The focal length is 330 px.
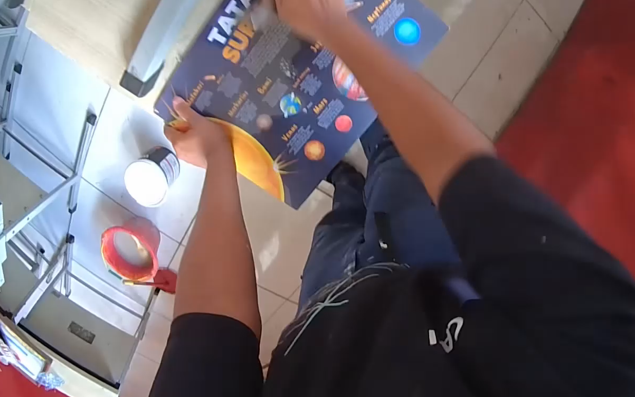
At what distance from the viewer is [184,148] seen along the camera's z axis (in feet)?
1.550

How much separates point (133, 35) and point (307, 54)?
295mm

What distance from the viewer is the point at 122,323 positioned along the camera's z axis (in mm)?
1574

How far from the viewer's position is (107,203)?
4.219 feet

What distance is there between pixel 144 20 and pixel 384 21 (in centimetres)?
38.7

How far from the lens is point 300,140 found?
0.509 meters

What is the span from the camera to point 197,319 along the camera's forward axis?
28.8cm

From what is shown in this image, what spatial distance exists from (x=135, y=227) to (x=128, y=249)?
0.391 feet

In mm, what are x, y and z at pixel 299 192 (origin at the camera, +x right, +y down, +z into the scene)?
(-30, -10, 546)

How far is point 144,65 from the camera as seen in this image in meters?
0.399

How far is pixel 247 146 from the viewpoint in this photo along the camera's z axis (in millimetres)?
509

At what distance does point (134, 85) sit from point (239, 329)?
372 mm

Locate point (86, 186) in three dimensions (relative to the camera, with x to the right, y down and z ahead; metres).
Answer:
(-1.098, -0.025, 1.256)

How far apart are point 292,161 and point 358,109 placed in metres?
0.136

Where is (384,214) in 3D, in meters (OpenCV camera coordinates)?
(0.129, 0.032, 0.617)

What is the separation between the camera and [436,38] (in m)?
0.436

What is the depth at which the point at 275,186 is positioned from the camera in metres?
0.542
